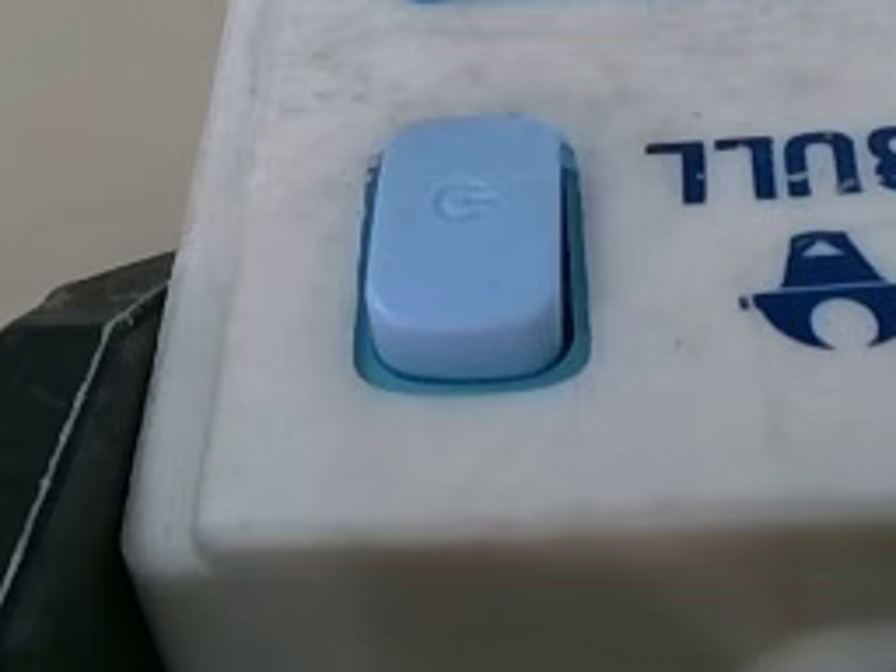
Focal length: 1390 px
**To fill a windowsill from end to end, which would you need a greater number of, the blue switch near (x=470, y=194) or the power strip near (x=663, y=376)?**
the blue switch

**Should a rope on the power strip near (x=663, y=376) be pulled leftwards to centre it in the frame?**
yes

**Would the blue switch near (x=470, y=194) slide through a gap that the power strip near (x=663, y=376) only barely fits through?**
yes

